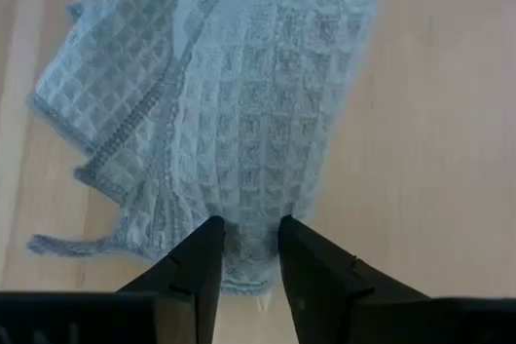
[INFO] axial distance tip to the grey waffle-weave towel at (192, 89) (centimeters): 1.1
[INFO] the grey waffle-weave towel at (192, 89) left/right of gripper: left
